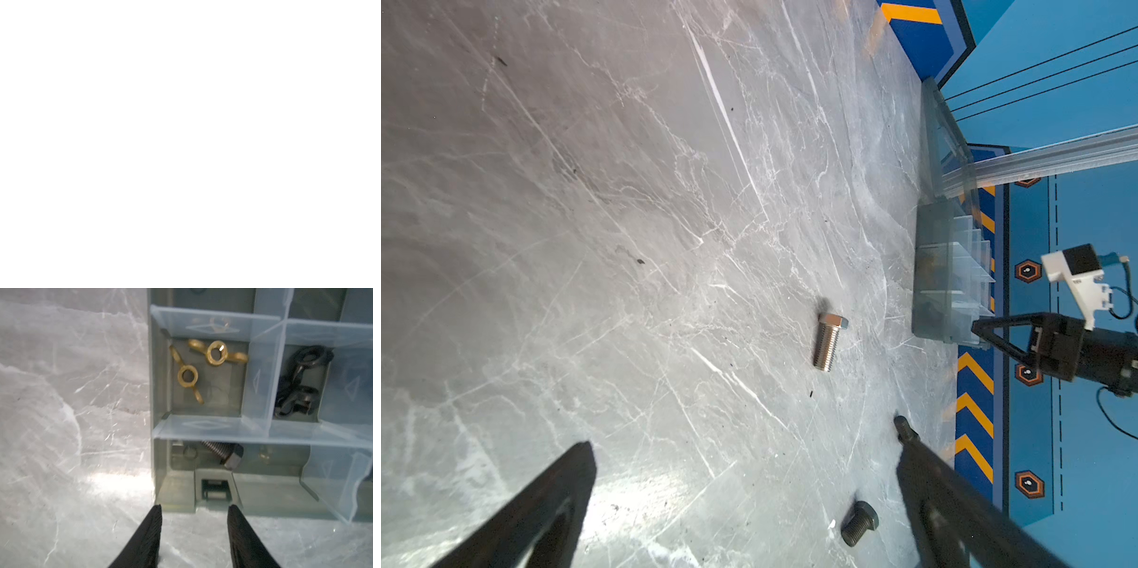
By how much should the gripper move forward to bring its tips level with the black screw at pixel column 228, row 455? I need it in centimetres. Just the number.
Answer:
5.4
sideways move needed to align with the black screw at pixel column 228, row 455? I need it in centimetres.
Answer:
3.2 right
